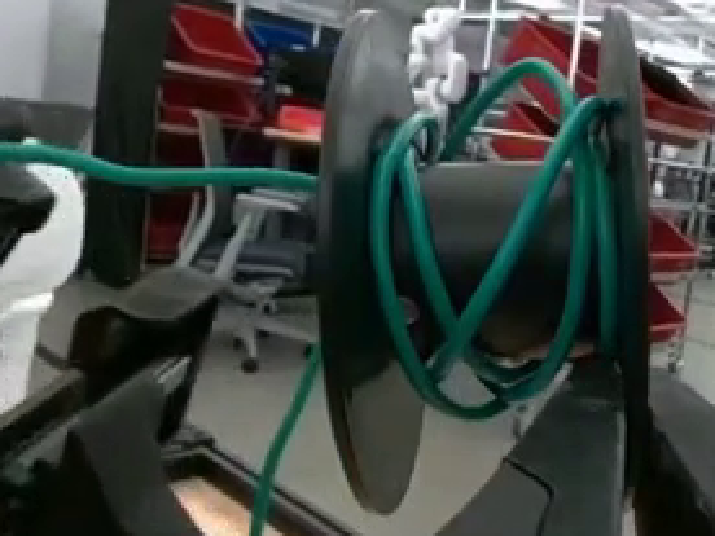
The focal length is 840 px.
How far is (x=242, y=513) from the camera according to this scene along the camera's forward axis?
648 mm

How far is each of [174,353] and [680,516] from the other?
18.4 cm

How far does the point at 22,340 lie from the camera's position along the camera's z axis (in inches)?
77.50

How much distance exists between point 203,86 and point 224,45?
0.348m

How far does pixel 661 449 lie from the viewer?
0.255 feet

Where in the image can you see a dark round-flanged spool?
[480,262]

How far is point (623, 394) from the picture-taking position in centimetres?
8.9

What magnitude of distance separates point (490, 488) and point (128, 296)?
174 millimetres

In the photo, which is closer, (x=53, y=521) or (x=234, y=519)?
(x=53, y=521)

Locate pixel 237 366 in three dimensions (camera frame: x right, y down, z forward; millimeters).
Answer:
(-468, 404, 3651)

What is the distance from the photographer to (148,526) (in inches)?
7.38

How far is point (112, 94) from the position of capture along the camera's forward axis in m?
4.646

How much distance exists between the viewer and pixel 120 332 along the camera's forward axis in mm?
223

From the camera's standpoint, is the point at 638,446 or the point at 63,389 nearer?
the point at 638,446

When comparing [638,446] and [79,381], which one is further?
[79,381]

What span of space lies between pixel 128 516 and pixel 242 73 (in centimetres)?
454.6

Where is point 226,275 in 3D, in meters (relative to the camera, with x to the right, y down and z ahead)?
(-0.517, 0.031, 3.703)

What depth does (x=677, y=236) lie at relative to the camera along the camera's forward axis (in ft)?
11.806
